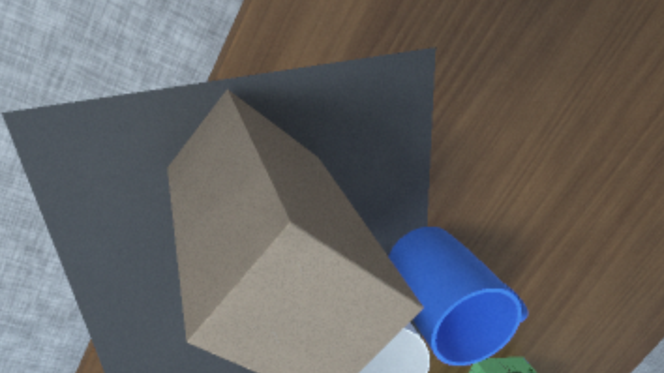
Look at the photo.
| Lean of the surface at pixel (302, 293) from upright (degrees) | 90 |
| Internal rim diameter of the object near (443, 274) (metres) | 0.08 |
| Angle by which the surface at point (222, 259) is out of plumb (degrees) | 0 |
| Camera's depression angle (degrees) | 59 |
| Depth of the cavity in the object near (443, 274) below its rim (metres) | 0.11 |
